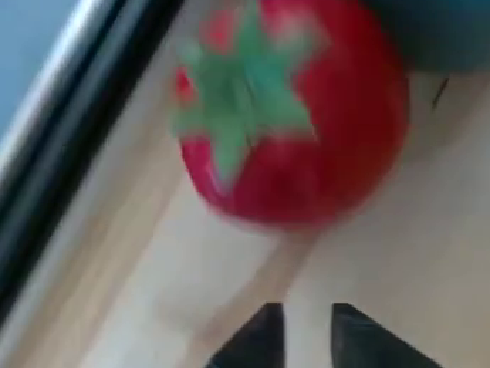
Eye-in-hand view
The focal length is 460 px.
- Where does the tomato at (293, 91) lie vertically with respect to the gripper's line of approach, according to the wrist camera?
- up by 5.3 cm
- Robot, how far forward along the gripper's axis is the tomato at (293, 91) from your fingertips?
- approx. 1.9 cm
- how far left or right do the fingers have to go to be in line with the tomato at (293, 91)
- left by 0.5 cm
